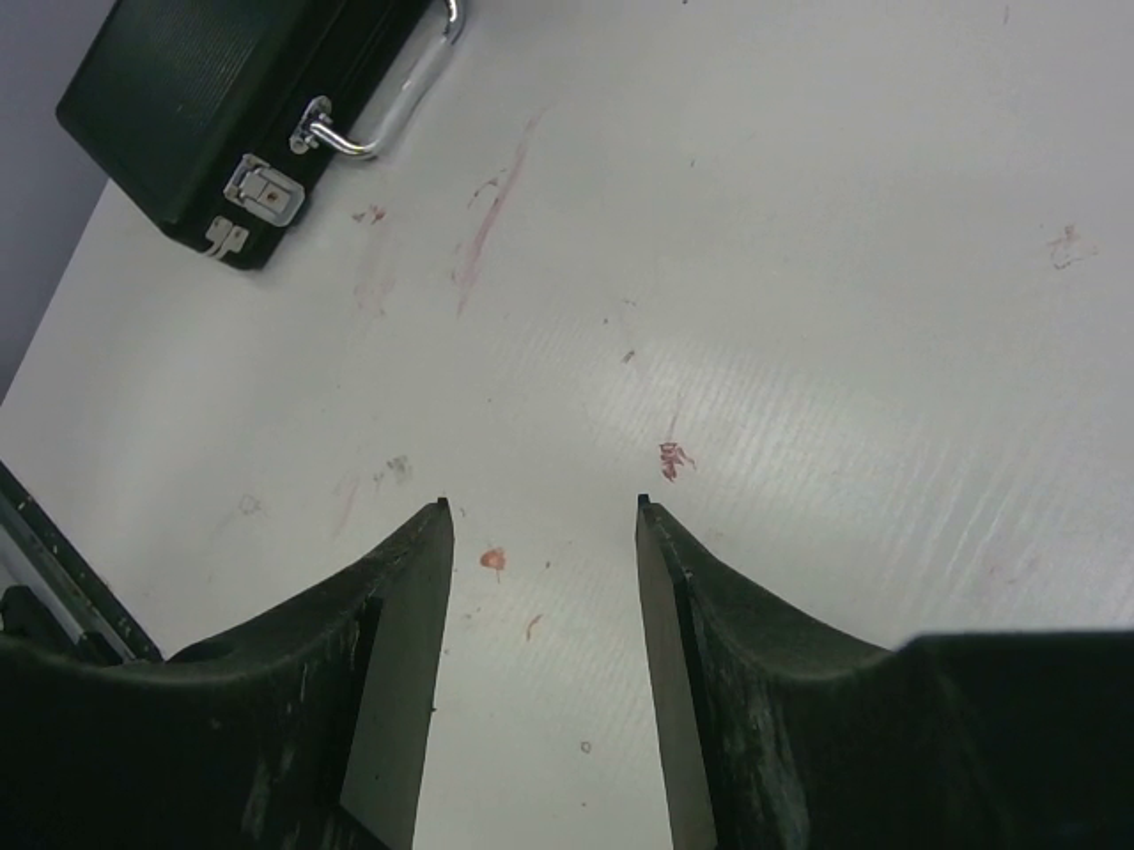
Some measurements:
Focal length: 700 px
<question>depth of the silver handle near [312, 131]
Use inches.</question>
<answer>The silver handle near [312, 131] sits about 15 inches away.</answer>
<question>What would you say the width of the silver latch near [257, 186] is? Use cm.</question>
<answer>That'd be about 3 centimetres.</answer>
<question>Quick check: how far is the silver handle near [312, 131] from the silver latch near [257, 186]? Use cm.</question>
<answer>Around 4 centimetres, point to point.</answer>
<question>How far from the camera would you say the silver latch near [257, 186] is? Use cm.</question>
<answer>Around 39 centimetres.</answer>
